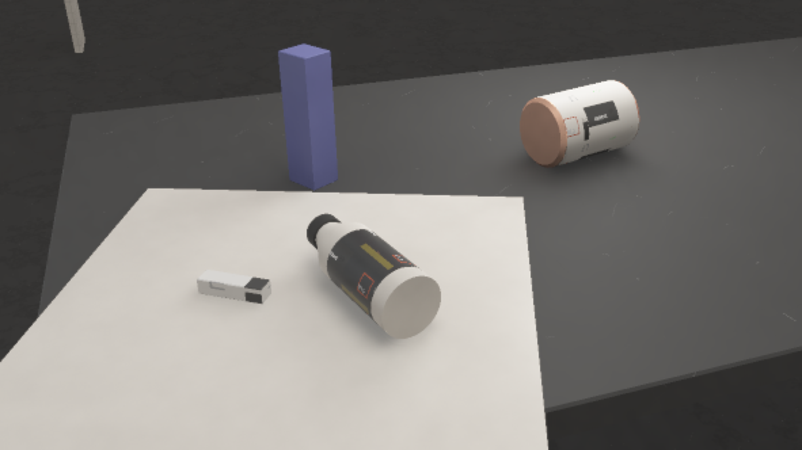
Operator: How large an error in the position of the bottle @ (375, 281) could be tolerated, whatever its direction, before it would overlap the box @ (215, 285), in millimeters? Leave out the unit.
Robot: 39
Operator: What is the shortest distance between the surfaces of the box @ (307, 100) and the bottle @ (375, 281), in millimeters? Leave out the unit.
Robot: 125
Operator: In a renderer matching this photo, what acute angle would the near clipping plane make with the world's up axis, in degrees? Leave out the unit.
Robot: 29
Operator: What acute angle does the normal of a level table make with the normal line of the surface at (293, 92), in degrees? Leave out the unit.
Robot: 90
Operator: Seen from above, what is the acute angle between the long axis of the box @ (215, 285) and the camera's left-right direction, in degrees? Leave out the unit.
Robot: 18
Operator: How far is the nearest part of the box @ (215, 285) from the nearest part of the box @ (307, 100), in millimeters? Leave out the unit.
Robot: 181
